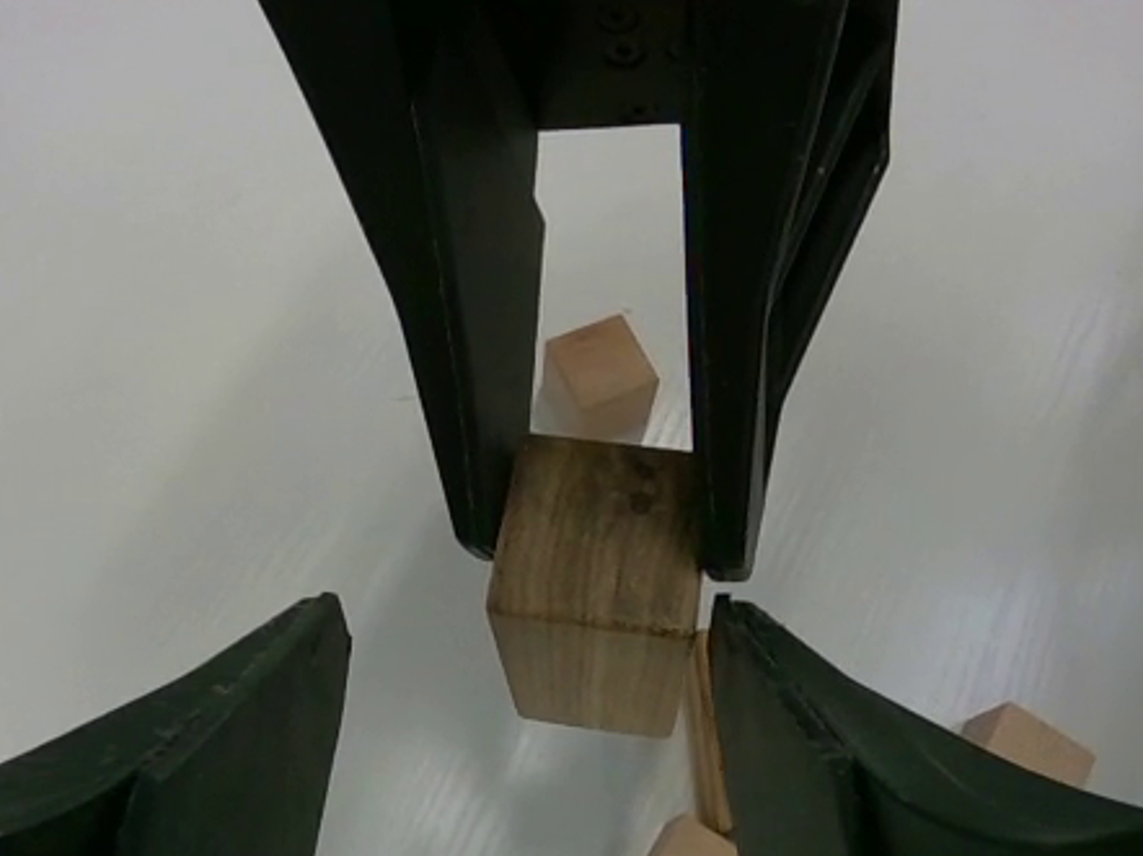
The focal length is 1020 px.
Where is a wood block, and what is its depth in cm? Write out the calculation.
Position in the image: (596, 580)
Endpoints: (494, 570), (697, 599)
Apparent size = √((697 - 494)² + (599 - 570)²) = 205 px
Physical size ≈ 2.9 cm
Depth = focal length · physical size / apparent size = 1020 · 2.9 / 205 = 14.4 cm
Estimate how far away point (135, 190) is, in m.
0.39
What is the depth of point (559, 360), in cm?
33.9
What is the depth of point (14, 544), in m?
0.33
